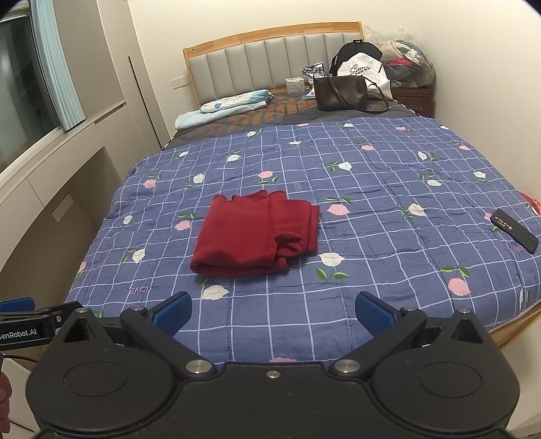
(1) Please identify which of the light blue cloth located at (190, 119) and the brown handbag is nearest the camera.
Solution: brown handbag
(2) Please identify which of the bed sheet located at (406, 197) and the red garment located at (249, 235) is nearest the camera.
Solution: red garment
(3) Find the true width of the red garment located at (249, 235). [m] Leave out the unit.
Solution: 0.257
